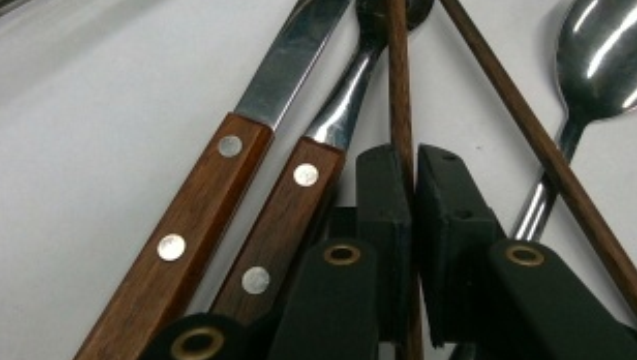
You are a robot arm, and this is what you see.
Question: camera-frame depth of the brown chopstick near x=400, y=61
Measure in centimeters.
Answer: Close to 12.6 centimeters.

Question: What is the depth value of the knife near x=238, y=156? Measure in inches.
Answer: The camera is 4.4 inches from the knife near x=238, y=156.

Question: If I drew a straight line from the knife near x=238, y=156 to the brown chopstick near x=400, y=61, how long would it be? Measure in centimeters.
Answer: 5.3 centimeters or so.

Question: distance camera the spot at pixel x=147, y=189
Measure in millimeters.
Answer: Approximately 120 millimeters.

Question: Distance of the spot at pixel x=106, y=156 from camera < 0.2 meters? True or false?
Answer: true

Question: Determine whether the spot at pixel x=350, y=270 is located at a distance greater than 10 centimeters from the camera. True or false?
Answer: false

